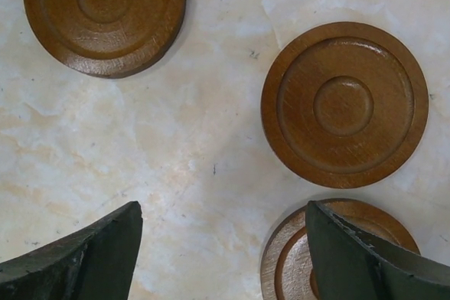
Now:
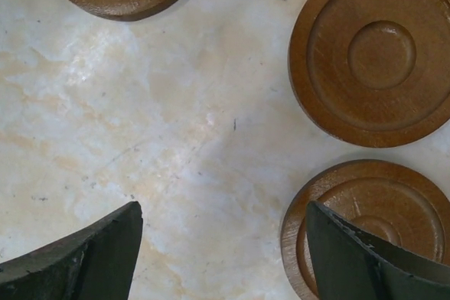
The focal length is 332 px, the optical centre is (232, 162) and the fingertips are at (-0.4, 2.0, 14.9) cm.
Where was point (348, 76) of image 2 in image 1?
[314, 125]
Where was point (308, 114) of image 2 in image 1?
[280, 159]
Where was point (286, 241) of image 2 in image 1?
[265, 277]
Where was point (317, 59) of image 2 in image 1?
[286, 110]
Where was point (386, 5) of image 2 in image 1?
[345, 63]
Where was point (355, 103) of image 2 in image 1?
[322, 149]
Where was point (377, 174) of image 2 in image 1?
[345, 213]
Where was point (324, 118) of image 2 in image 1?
[294, 163]
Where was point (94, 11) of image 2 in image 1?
[84, 71]
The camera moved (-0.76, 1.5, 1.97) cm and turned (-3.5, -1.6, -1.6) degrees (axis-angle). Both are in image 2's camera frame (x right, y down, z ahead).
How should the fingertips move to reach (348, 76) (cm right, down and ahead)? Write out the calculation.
Same point in image 1: (314, 125)
Lens distortion: small
Corrected for the turn = (314, 125) rotated by (3.5, 1.6, 1.6) degrees = (326, 106)
Disparity in y = 106 - 76 = 30 px
Pixels from centre = 106 - 162 = -56 px
Depth = (focal length * move down - pixels from centre * move ahead) / disparity = (332 * 1.5 - (-56) * 1.97) / 30 = (498 - (-110.32)) / 30 = 608.32 / 30 = 20.3 cm
Right of the camera = (x - centre x) * depth / focal length = (348 - 232) * 20.3 / 332 = 7.1 cm
Down from the camera = (y - centre y) * depth / focal length = (76 - 162) * 20.3 / 332 = -5.3 cm
Offset = (right, down, depth) - fingertips = (7.1, -5.3, 20.3) - (-0.4, 2.0, 14.9) = (7.5, -7.3, 5.4) cm
Between the fingers? no
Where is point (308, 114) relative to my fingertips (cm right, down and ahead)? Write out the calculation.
Same point in image 1: (280, 159)
Lens distortion: small
Corrected for the turn = (280, 159) rotated by (3.5, 1.6, 1.6) degrees = (290, 140)
Disparity in y = 140 - 114 = 26 px
Pixels from centre = 140 - 162 = -22 px
Depth = (focal length * move down - pixels from centre * move ahead) / disparity = (332 * 1.5 - (-22) * 1.97) / 26 = (498 - (-43.34)) / 26 = 541.34 / 26 = 20.8 cm
Right of the camera = (x - centre x) * depth / focal length = (308 - 232) * 20.8 / 332 = 4.8 cm
Down from the camera = (y - centre y) * depth / focal length = (114 - 162) * 20.8 / 332 = -3.0 cm
Offset = (right, down, depth) - fingertips = (4.8, -3.0, 20.8) - (-0.4, 2.0, 14.9) = (5.2, -5.0, 5.9) cm
Between the fingers? no
